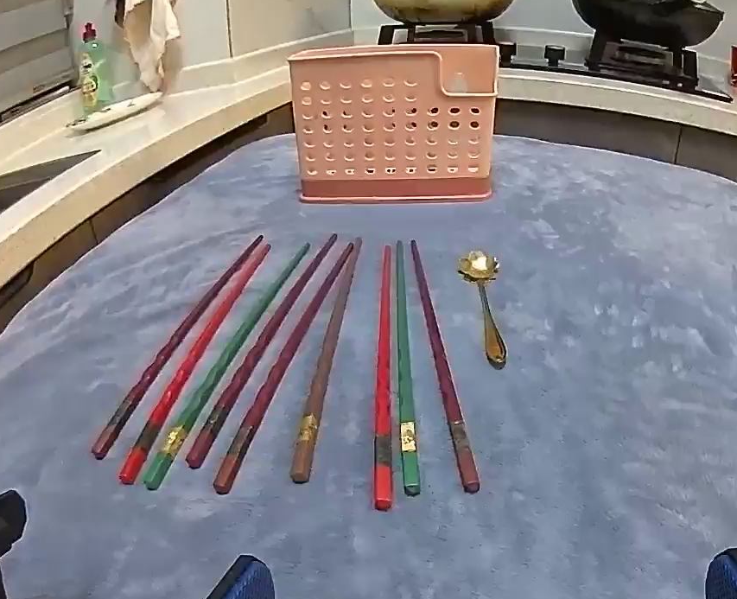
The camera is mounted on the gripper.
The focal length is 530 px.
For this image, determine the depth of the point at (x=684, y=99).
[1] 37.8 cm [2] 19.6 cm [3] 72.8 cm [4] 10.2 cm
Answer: 3
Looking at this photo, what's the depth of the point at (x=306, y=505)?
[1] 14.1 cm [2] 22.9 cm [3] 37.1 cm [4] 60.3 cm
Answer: 2
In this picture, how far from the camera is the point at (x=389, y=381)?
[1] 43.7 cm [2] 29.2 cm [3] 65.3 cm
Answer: 2
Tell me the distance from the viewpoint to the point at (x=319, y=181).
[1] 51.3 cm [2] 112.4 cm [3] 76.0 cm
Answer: 1
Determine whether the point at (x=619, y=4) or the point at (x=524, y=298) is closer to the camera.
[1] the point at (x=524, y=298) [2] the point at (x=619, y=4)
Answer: 1
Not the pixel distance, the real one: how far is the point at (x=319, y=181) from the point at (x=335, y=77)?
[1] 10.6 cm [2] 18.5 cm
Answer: 1
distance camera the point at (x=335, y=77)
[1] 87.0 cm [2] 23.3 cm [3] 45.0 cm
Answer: 3
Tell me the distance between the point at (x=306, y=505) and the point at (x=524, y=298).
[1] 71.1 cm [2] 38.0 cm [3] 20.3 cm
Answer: 3
